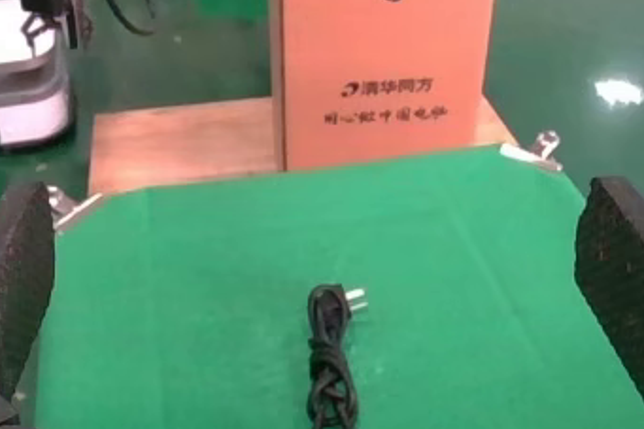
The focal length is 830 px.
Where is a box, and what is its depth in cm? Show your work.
Location: (376, 59)
Edges: (270, 10), (491, 4)
Size in pixels = sqrt((491 - 270)**2 + (10 - 4)**2) = 221 px
Physical size ~ 37.9 cm
Distance from the camera = focal length * physical size / size in pixels = 830 * 37.9 / 221 = 142.3 cm
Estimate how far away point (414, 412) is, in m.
0.689
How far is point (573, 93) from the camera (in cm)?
218.5
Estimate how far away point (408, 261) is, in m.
0.847
